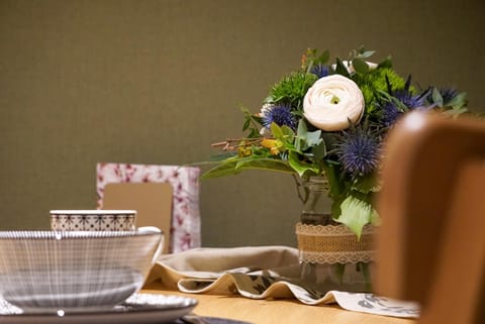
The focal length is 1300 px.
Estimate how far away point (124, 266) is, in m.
1.05
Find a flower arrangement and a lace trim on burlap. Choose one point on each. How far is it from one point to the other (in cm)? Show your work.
Flower arrangement: at (333, 126), depth ~ 157.5 cm
Lace trim on burlap: at (334, 244), depth ~ 157.8 cm
Difference across the image ~ 14.4 cm
Depth difference = 157.8 - 157.5 = 0.3 cm
Total distance = sqrt(difference across the image**2 + depth difference**2) = sqrt(14.4**2 + 0.3**2) = 14.4 cm
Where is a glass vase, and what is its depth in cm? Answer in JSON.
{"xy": [330, 245], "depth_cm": 158.0}
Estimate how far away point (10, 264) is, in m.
1.03
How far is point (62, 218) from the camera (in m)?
1.33
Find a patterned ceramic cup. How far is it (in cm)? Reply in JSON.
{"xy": [93, 220], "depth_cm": 130.2}
